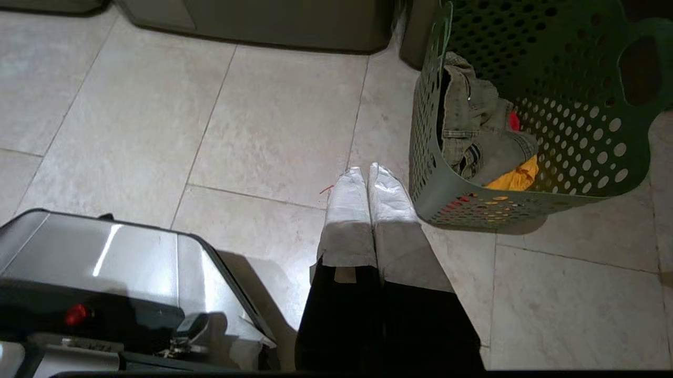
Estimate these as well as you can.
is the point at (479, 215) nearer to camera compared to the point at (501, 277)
yes
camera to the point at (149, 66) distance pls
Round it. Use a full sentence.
Relative to the camera, the point at (149, 66) sits at a depth of 86 centimetres.
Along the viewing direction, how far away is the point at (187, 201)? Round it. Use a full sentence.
The distance between the lens and the point at (187, 201) is 74 centimetres.
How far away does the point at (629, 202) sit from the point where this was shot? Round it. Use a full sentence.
Looking through the camera, the point at (629, 202) is about 76 centimetres away.
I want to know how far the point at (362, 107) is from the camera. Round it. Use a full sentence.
The estimated depth of the point at (362, 107) from the camera is 83 centimetres.
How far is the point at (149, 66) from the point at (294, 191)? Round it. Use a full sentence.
Measured point to point, the point at (149, 66) and the point at (294, 191) are 51 centimetres apart.
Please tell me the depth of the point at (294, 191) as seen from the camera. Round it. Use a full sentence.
The point at (294, 191) has a depth from the camera of 76 centimetres.
